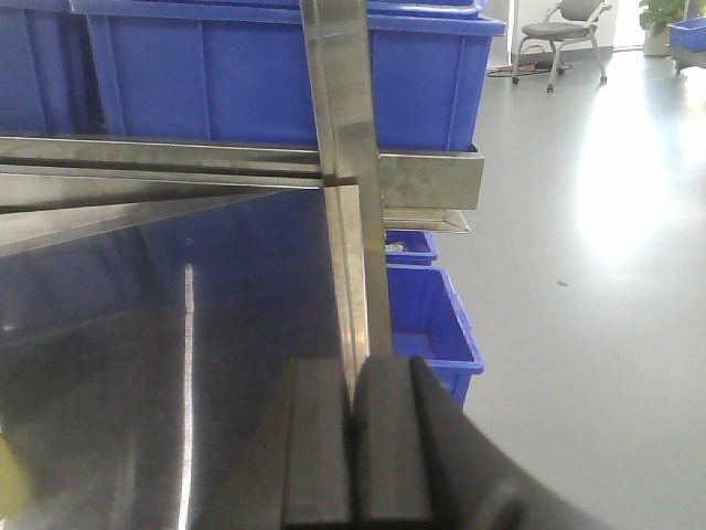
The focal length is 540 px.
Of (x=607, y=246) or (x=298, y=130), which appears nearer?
(x=298, y=130)

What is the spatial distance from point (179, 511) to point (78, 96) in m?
0.562

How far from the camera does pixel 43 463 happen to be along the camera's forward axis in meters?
0.286

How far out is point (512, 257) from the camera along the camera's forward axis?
2.007m

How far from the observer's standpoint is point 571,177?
2634 millimetres

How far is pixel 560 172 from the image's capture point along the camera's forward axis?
2691 millimetres

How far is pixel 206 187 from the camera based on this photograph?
605 millimetres

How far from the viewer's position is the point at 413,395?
10.4 cm

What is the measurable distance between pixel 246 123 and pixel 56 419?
0.410m

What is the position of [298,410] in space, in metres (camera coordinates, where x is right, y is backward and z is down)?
(-0.010, -0.097, 0.028)

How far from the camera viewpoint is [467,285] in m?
1.864

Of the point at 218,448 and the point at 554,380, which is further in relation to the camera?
the point at 554,380

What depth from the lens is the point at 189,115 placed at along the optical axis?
2.088 ft

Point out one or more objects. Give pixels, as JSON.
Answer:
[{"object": "office chair", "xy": [564, 28]}]

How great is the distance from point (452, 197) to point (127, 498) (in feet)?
1.593

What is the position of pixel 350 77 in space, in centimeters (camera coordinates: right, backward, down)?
(-0.3, -55.9, -17.5)

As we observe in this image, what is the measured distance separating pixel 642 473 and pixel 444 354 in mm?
468

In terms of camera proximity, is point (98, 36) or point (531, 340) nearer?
point (98, 36)
